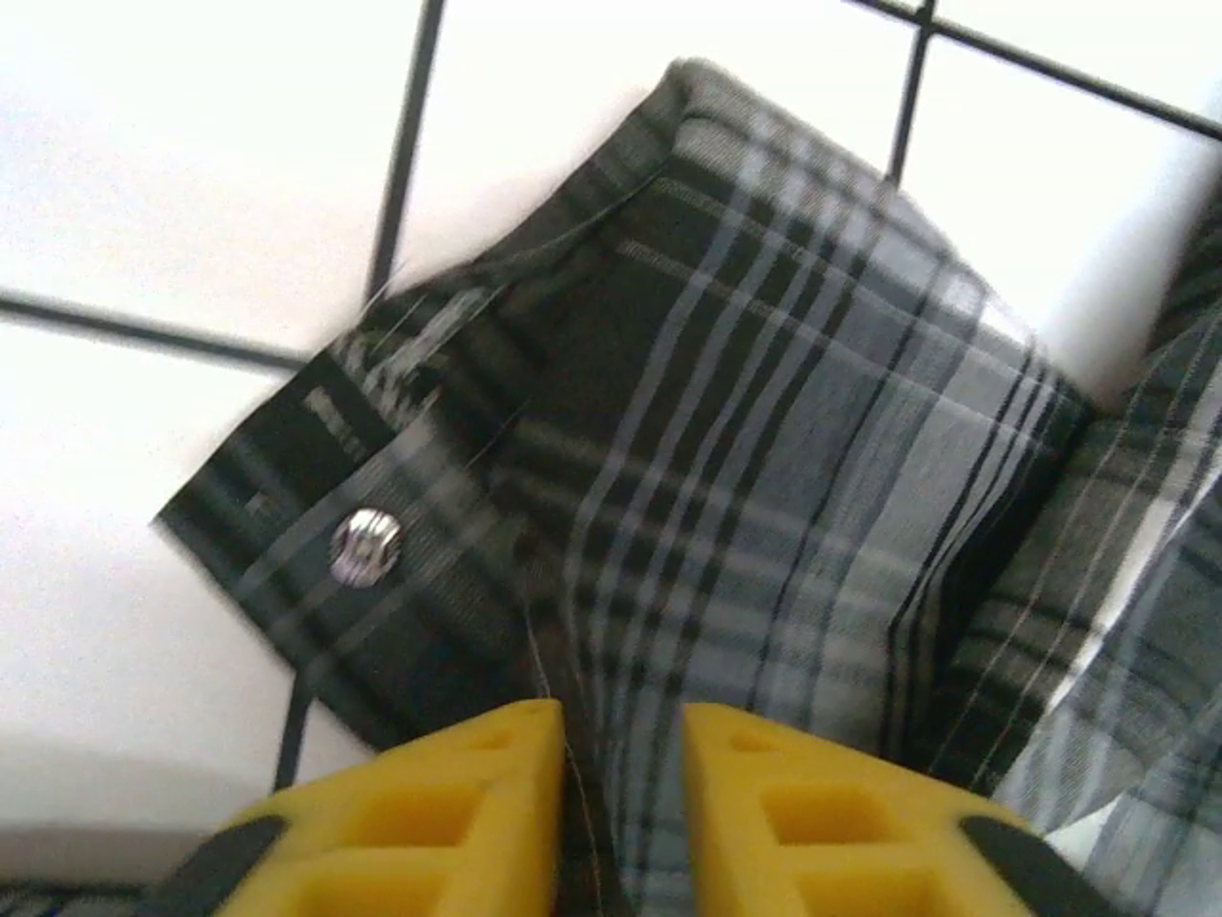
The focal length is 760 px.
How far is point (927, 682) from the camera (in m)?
0.159
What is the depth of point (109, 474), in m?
0.131
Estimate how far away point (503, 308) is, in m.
0.143
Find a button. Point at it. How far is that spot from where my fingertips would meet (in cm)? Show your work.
Where the fingertips would meet: pixel (618, 738), depth ≈ 9.4 cm
Button: pixel (363, 545), depth ≈ 13.9 cm
Ahead = object depth - fingertip depth = 13.9 - 9.4 = 4.5 cm
Right of the fingertips ≈ -4.6 cm
Down from the fingertips ≈ -1.9 cm
Straight-line distance = sqrt(ahead^2 + right^2 + down^2) = sqrt(4.5^2 + (-4.6)^2 + (-1.9)^2) = 6.7 cm
